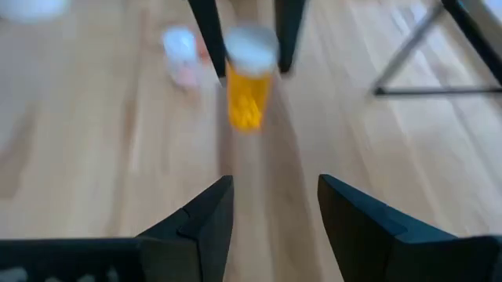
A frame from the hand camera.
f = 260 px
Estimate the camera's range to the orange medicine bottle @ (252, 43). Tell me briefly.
The depth is 12 cm.
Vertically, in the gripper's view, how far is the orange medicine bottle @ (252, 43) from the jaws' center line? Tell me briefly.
Nudge it 6 cm up.
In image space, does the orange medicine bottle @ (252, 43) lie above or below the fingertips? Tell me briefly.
In the frame, the orange medicine bottle @ (252, 43) is above the fingertips.
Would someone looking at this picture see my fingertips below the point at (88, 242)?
No.
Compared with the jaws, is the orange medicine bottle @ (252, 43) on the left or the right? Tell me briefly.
That's left.
